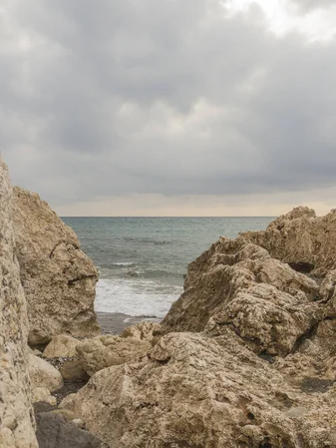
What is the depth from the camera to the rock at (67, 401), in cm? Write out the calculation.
Edge pixels: (73, 393), (73, 412)
True size across the view ~ 27.1 cm
Size in the image = 412 - 393 = 19 px
Focal length ~ 420 px
Depth = focal length * true size / size in the image = 420 * 27.1 / 19 = 599.1 cm
